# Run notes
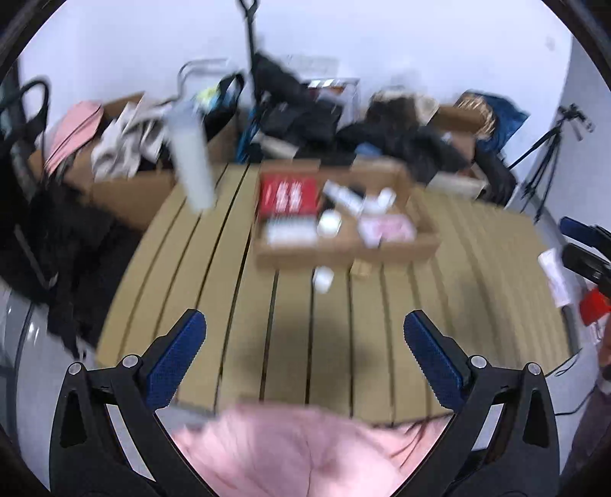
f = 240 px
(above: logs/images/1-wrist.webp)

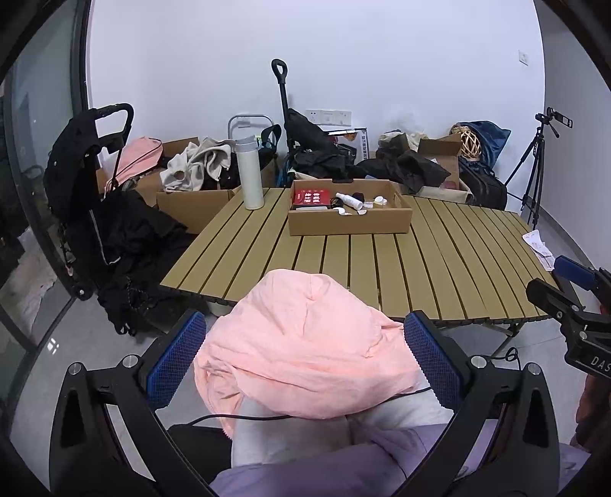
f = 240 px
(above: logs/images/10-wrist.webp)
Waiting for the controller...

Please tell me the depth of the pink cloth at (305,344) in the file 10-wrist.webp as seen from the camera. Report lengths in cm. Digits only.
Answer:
26.9
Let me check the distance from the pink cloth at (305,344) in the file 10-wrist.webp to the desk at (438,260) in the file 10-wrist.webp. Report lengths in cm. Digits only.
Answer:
39.3
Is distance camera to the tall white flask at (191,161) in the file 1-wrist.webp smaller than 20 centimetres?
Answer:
no
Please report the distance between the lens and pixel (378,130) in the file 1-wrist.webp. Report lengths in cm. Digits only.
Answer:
73.7
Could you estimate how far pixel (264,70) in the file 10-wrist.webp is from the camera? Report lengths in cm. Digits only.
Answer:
104.3
